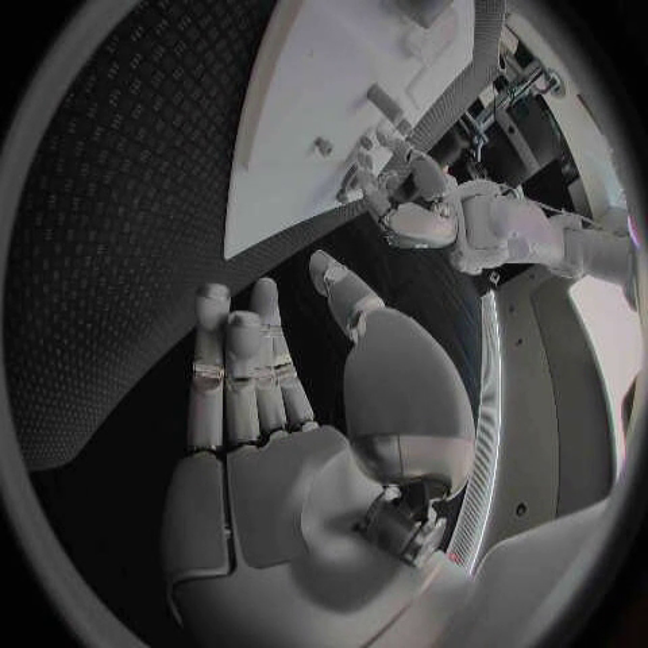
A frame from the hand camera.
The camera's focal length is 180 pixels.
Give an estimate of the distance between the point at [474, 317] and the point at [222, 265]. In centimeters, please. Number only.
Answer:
199.1
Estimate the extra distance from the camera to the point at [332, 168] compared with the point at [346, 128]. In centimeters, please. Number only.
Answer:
5.4
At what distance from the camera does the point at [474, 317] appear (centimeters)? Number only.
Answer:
137.5
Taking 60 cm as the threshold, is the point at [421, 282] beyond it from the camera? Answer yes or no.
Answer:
Yes
